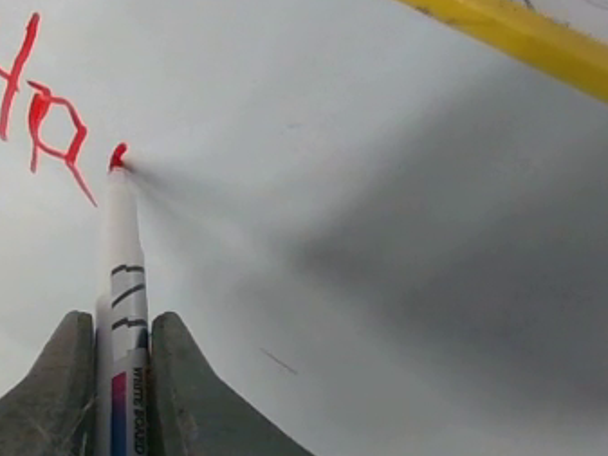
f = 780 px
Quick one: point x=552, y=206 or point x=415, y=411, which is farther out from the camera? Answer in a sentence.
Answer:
Point x=415, y=411, it's more distant.
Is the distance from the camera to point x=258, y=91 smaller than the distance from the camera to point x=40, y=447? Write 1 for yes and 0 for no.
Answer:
0
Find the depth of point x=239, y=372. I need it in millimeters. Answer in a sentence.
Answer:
I'd say 212mm.
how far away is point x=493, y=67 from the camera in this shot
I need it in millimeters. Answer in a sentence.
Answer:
It's about 129mm away.
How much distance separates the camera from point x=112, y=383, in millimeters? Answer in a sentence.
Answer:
Point x=112, y=383 sits about 121mm away.
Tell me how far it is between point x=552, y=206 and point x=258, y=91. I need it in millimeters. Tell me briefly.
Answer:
Estimated: 55mm.
